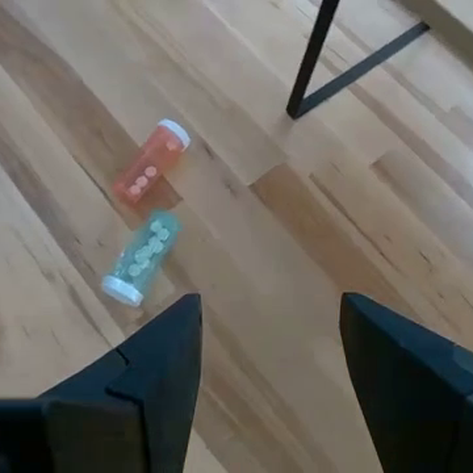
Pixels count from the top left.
**Question:** Facing the same way as the lens, would the pinkish-orange bottle located at <149, 162> be off to your right or left?
Options: right | left
**Answer:** left

**Question:** If the right side of the image is trimmed away right up to the gripper, is the pinkish-orange bottle located at <149, 162> removed?
Options: no | yes
**Answer:** no

**Question:** If an object at the centre and the green bottle located at <141, 258> were listed from left to right, would the green bottle located at <141, 258> be listed before or after the centre object?
Options: before | after
**Answer:** before

**Question:** Which is nearer to bumping into the bottom border of the picture: the pinkish-orange bottle located at <149, 162> or the green bottle located at <141, 258>?
Options: the pinkish-orange bottle | the green bottle
**Answer:** the green bottle

